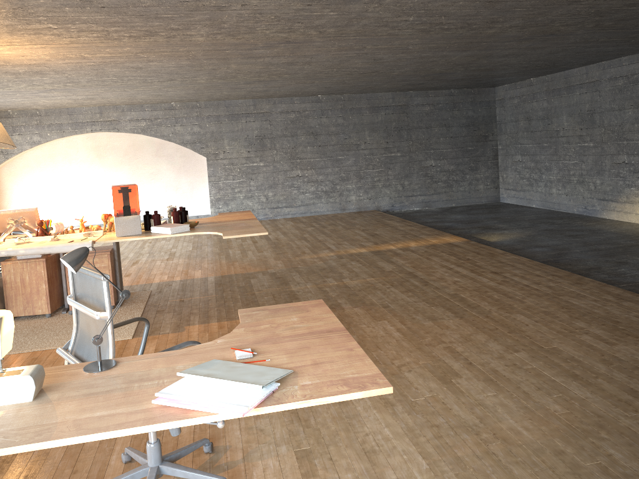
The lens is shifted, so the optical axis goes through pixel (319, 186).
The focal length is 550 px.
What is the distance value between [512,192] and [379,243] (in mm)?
5405

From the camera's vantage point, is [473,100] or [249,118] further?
[473,100]

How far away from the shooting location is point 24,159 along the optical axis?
1082cm

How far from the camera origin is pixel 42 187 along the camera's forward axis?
10906 millimetres

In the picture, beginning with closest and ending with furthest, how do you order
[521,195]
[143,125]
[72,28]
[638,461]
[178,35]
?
[638,461]
[72,28]
[178,35]
[143,125]
[521,195]

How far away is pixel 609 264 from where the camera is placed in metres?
6.07

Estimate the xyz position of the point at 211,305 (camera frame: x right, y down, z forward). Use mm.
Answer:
(-1022, 1132, 5199)

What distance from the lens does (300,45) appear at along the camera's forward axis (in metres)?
5.84

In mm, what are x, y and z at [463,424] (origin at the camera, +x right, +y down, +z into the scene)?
(714, 1184, 2734)

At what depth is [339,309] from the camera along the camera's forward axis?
4.82 meters

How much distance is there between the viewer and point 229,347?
6.35 feet

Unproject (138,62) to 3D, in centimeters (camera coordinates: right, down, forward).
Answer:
(-204, -140, 623)

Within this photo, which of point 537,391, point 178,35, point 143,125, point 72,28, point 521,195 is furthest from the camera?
point 521,195

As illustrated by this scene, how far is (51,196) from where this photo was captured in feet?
35.9

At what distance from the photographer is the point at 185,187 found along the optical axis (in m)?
11.5

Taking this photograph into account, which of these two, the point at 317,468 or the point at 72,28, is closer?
the point at 317,468

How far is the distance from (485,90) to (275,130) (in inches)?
190

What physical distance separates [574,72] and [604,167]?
1.81 meters

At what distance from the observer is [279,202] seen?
37.9ft

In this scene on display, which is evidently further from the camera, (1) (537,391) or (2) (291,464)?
(1) (537,391)

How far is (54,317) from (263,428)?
125 inches

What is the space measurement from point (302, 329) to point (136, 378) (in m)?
0.62

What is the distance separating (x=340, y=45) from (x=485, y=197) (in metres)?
7.59
